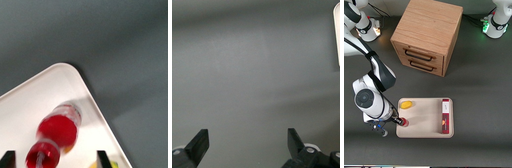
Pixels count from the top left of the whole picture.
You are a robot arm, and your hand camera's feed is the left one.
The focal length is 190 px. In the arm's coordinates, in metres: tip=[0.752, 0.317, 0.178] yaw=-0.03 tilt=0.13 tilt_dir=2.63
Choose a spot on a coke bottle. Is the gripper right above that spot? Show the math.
Coke bottle: pixel (56, 132)
Where the gripper would land: (57, 149)
Offset right in the picture: about -0.006 m
Offset up in the picture: about 0.008 m
Picture right, in the arm's axes = (cos(yaw), sin(yaw)) = (cos(-0.03), sin(-0.03)) = (1.000, -0.030)
Picture up, in the arm's axes = (-sin(yaw), cos(yaw)) = (0.030, 1.000)
Move = offset right * picture right + offset up * picture up = -0.006 * (1.000, -0.030) + 0.008 * (0.030, 1.000) = (-0.006, 0.008) m
New position = tip + move = (0.752, 0.317) + (-0.006, 0.008) = (0.746, 0.325) m
Length of the move = sqrt((-0.006)^2 + 0.008^2) = 0.010 m
Lined up (within 0.02 m)? 0.010 < 0.02, so yes
